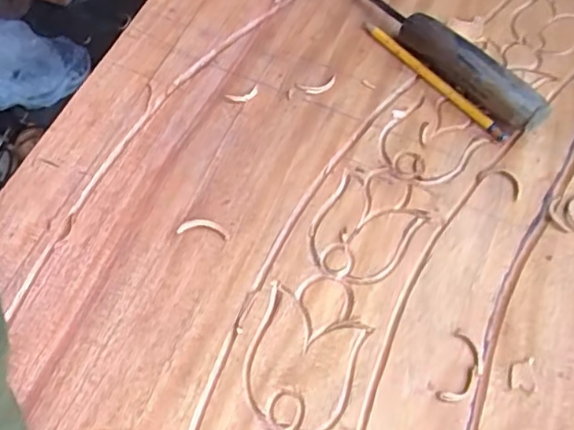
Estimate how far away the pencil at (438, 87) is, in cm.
47.9
